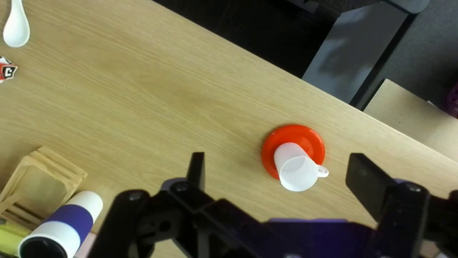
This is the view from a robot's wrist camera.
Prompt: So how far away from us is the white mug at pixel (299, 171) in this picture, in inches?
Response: 19.3 inches from the camera.

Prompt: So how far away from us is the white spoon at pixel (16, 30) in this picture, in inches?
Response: 19.0 inches from the camera.

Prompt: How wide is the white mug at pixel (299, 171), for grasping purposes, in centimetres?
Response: I'd estimate 9.7 centimetres.

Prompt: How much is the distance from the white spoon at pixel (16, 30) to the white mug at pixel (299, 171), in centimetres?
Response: Approximately 58.2 centimetres.

